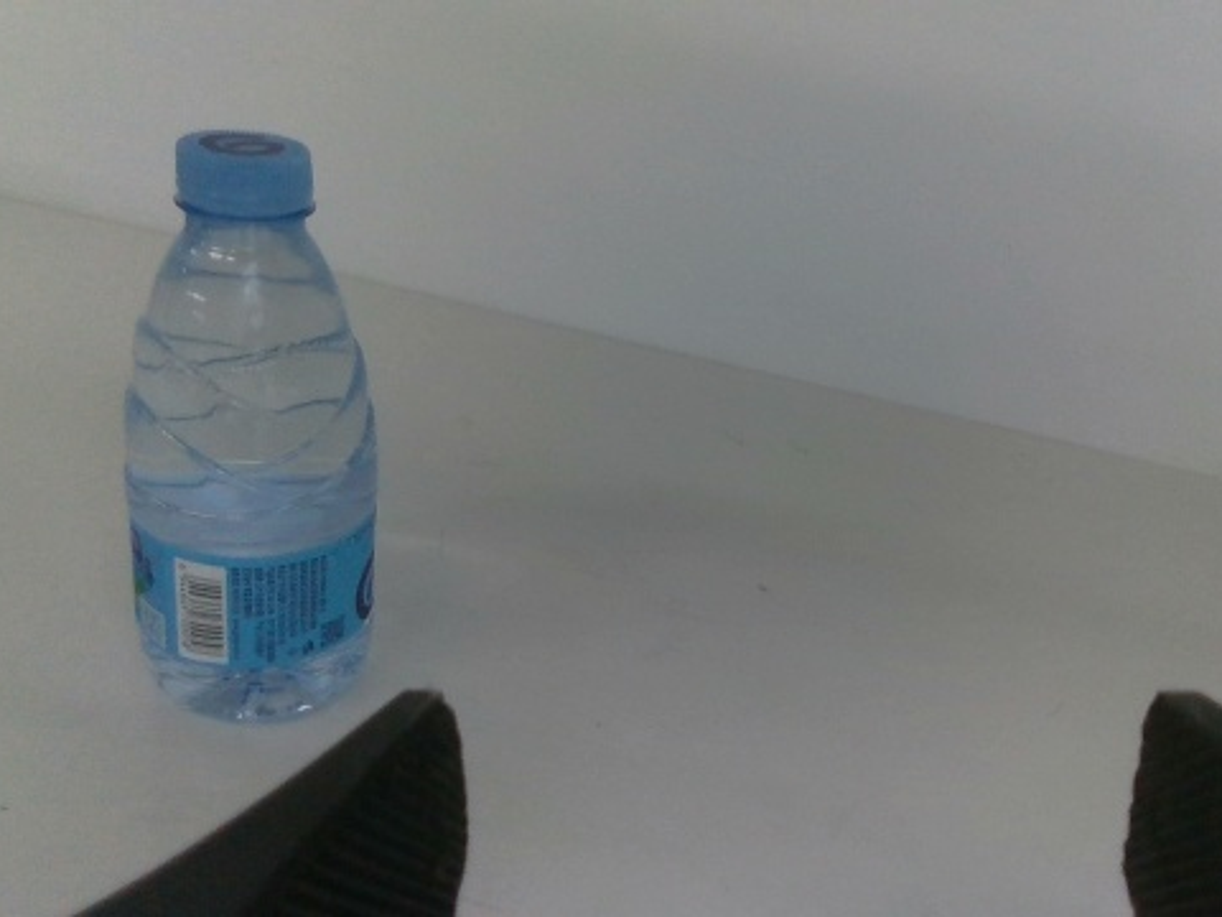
Compared with the right side of the image, does the left side show more or less of the bottle at (250, 447)?
A. more B. less
=> A
Scrolling through this picture from its lower end, which of the blue cap at (240, 166) or the bottle at (250, 447) do you come across first?
A. the bottle B. the blue cap
=> A
The bottle at (250, 447) is bigger than the blue cap at (240, 166) in real life: true or false?
A. true B. false
=> A
Scrolling through this picture from its upper end, which of the blue cap at (240, 166) or the bottle at (250, 447) do you come across first?
A. the bottle B. the blue cap
=> B
